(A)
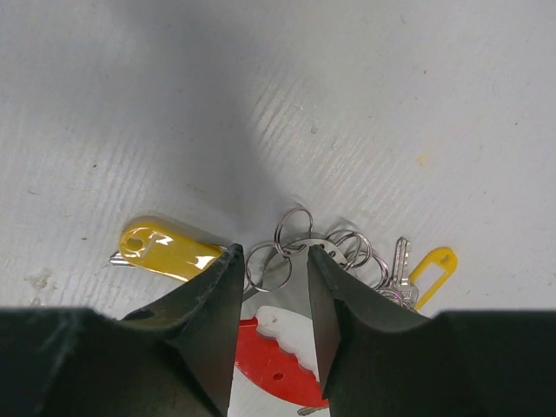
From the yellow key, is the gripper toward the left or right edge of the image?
right

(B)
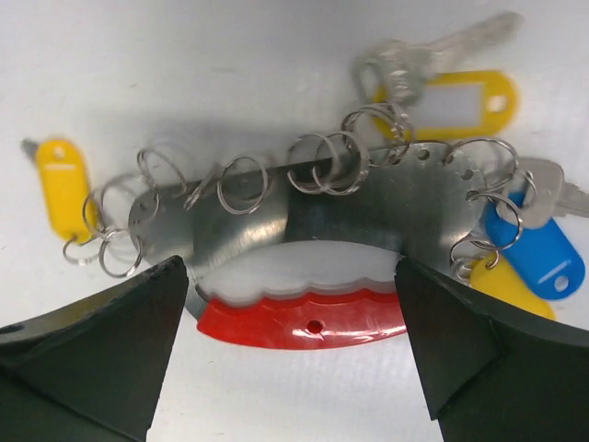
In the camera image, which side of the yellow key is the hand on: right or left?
left

